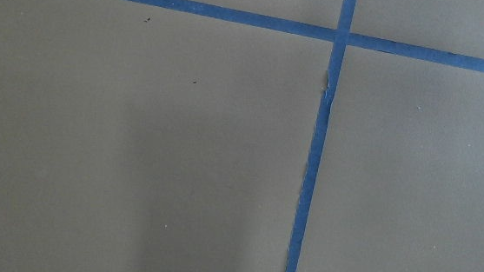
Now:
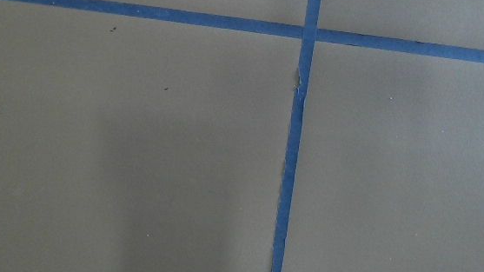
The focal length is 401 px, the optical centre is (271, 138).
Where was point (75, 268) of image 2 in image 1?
[91, 253]
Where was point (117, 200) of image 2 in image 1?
[138, 189]
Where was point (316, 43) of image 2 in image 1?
[347, 47]
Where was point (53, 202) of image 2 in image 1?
[75, 186]
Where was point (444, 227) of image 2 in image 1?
[463, 241]
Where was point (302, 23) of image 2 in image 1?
[335, 27]
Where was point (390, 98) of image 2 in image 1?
[418, 108]
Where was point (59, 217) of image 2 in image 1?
[80, 201]
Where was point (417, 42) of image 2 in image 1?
[450, 53]
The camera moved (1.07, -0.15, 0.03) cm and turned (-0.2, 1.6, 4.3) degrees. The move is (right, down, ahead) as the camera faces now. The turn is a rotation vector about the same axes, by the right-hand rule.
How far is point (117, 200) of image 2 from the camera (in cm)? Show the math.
In image 1: (138, 189)
Lens distortion: small
Without the rotation = (138, 189) rotated by (0.2, -1.6, -4.3) degrees = (130, 198)
Shift in x = 130 - 117 = 13 px
Pixels from centre = 130 - 271 = -141 px
Depth = (focal length * move right - pixels from centre * move ahead) / shift = (401 * 1.07 - (-141) * 0.03) / 13 = (429.07 - (-4.23)) / 13 = 433.3 / 13 = 33.3 cm
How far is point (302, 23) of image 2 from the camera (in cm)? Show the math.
In image 1: (335, 27)
Lens distortion: small
Without the rotation = (335, 27) rotated by (0.2, -1.6, -4.3) degrees = (315, 22)
Shift in x = 315 - 302 = 13 px
Pixels from centre = 315 - 271 = 44 px
Depth = (focal length * move right - pixels from centre * move ahead) / shift = (401 * 1.07 - 44 * 0.03) / 13 = (429.07 - 1.32) / 13 = 427.75 / 13 = 32.9 cm
